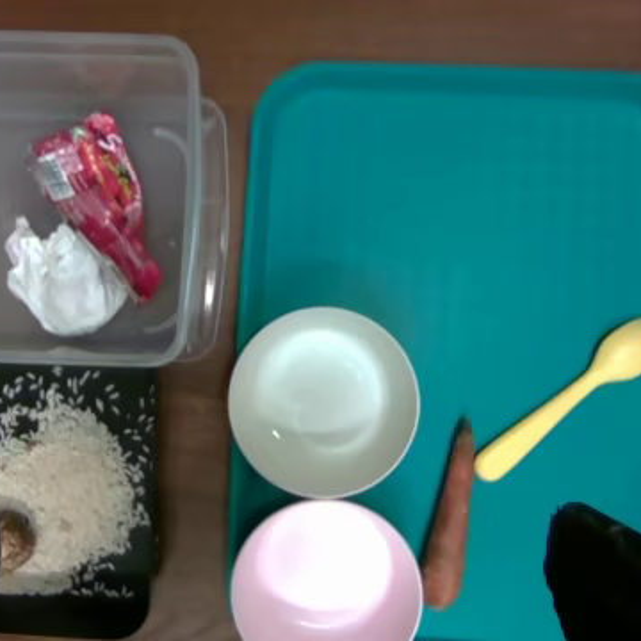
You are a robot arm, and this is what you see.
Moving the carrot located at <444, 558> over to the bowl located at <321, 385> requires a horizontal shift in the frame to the left.
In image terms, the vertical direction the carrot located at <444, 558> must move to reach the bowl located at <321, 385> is up.
